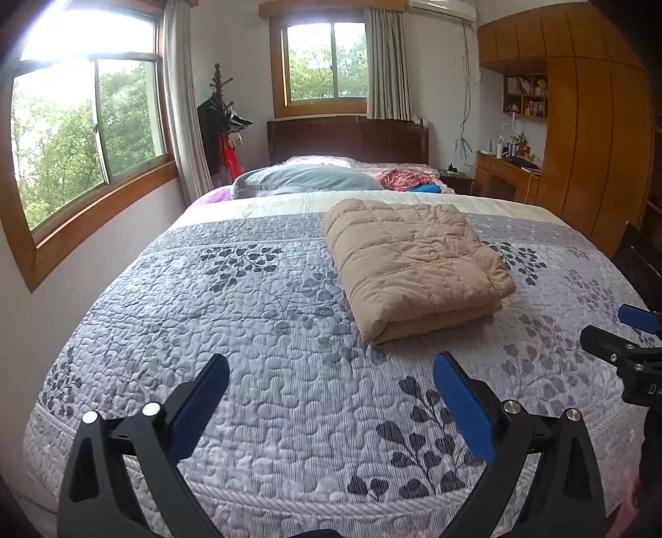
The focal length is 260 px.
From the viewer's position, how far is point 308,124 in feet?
7.767

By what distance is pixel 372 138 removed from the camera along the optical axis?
2.417 metres

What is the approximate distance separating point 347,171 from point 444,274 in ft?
3.046

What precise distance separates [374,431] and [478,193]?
315.6 cm

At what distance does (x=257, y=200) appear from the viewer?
0.801 meters

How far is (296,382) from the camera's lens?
27.6cm

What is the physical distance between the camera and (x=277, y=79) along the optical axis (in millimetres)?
2109

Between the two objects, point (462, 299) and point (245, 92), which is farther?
point (245, 92)

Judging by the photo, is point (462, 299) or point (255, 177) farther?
point (255, 177)

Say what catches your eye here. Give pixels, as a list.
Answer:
- smaller window (327, 62)
- side window (83, 137)

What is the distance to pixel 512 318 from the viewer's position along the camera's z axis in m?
0.328

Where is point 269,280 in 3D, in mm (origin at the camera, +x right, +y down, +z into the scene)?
(-108, -2, 433)

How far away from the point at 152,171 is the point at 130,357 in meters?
1.667

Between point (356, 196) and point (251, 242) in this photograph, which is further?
point (356, 196)

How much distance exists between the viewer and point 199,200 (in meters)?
1.088

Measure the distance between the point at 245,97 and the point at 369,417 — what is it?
309.0cm

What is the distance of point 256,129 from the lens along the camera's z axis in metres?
2.390

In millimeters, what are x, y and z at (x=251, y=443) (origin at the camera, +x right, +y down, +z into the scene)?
(-83, 168, 215)
